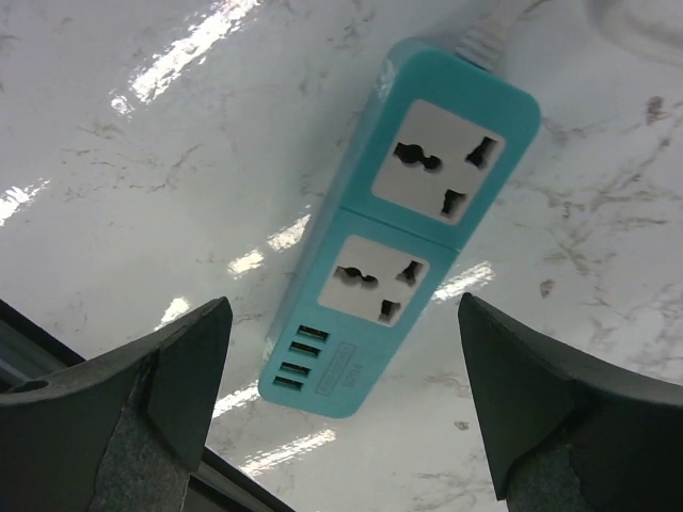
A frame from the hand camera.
**Is the teal strip at (416,256) less than 6.3 cm away from where the picture was taken?**
no

**Point (238,25) — depth? Answer in centimetres.**
13.9

**How far away does point (626,310) sit from the point where this was shot? Answer in centimetres.**
20.9

**Please report the distance between the lens and point (355,106). Answer in centimetres.**
15.4

